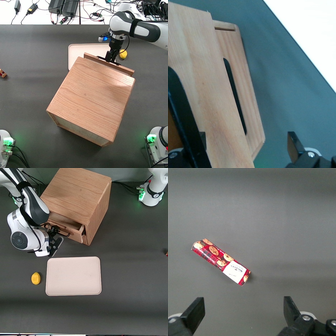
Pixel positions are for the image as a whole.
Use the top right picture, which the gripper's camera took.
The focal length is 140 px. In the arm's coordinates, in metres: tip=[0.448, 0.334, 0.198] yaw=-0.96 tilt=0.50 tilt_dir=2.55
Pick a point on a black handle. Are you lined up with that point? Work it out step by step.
Black handle: at (176, 107)
Going straight down, the gripper lands at: (290, 83)
Gap right in the image ~ -0.019 m
Gap up in the image ~ 0.055 m (measured parallel to the ground, though from here the point appears below the landing spot)
Image right, in the arm's axes = (cos(yaw), sin(yaw)) = (cos(-0.96), sin(-0.96)) = (0.574, -0.819)
Image up, in the arm's axes = (-sin(yaw), cos(yaw)) = (0.819, 0.574)
Move = gap right * image right + gap up * image up = -0.019 * (0.574, -0.819) + 0.055 * (0.819, 0.574) = (0.034, 0.047) m
Goal = tip + move = (0.448, 0.334) + (0.034, 0.047) = (0.482, 0.381) m
Distance to move = sqrt(0.034**2 + 0.047**2) = 0.058 m
Lined up (within 0.02 m)? 0.058 >= 0.02, so no
